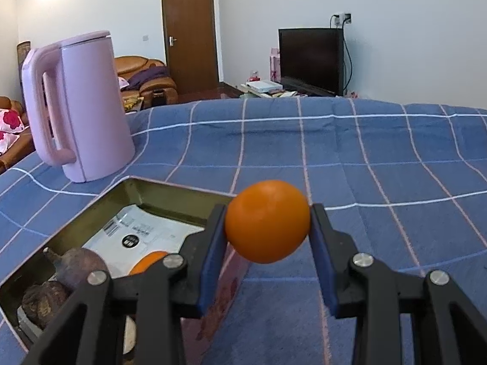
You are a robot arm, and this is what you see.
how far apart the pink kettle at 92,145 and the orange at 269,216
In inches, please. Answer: 13.4 in.
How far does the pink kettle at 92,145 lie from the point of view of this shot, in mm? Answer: 319 mm.
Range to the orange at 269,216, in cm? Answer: 9.9 cm.
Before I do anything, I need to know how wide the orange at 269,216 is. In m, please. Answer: 0.037 m.
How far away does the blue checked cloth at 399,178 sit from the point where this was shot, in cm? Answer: 30.8 cm.
